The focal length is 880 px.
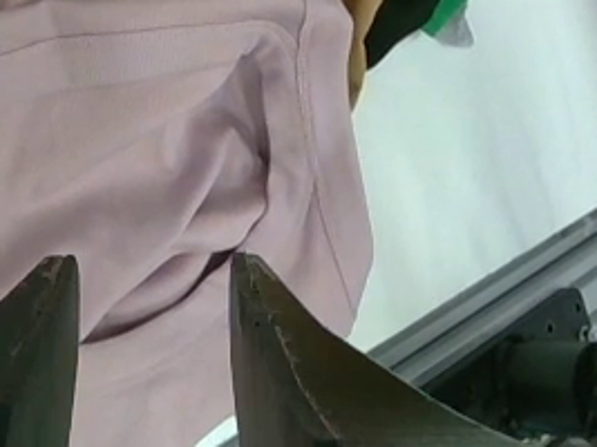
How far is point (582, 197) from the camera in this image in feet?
2.42

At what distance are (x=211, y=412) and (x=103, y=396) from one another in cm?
6.6

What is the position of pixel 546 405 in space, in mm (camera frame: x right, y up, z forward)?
(153, -114, 595)

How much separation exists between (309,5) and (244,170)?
0.346ft

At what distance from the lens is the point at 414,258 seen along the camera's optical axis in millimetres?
594

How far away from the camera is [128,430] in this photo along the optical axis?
0.42m

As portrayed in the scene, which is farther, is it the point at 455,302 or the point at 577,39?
the point at 577,39

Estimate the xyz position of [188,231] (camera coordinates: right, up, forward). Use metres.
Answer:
(-0.055, -0.004, 0.436)

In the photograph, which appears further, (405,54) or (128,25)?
(405,54)

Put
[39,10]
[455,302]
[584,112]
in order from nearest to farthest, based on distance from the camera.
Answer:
[39,10] → [455,302] → [584,112]

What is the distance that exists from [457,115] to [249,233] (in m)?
0.23

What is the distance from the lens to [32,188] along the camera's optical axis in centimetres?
39.2

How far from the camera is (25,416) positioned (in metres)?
0.08

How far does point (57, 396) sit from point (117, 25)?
0.29m

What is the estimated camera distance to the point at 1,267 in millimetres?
378

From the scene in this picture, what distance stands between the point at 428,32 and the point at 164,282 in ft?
0.90

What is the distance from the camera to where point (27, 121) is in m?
0.38

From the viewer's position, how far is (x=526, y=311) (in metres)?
0.66

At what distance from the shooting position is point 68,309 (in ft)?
0.39

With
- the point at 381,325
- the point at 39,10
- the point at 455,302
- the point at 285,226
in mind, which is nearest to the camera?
the point at 39,10

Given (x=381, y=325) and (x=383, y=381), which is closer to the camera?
(x=383, y=381)

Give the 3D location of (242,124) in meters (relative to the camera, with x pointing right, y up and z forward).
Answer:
(-0.030, 0.053, 0.468)

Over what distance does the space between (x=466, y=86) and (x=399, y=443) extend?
0.59m
